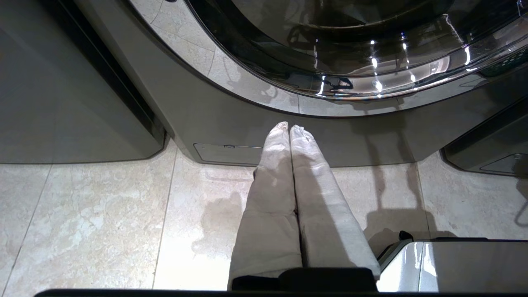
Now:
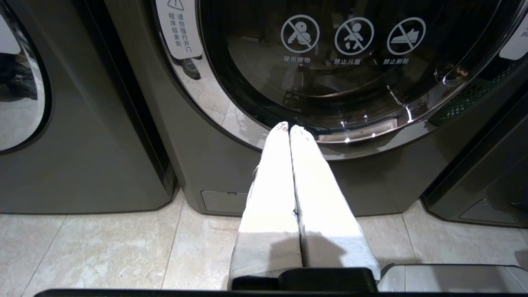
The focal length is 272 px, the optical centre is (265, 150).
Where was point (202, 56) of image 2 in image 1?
out of view
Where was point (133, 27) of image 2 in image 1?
out of view
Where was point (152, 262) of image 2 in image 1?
[148, 214]
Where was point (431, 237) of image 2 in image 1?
[444, 188]
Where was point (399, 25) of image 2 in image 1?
out of view
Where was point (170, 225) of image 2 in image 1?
[165, 175]
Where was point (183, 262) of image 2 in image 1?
[181, 214]
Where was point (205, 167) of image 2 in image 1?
[195, 121]
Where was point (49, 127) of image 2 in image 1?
out of view
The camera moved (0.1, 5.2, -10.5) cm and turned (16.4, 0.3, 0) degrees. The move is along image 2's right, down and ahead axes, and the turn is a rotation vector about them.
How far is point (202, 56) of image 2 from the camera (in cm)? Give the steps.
In image 1: out of view, so can't triangulate
Depth: about 37.8 cm
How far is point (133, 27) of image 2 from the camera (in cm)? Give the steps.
In image 1: out of view, so can't triangulate
Depth: about 36.5 cm
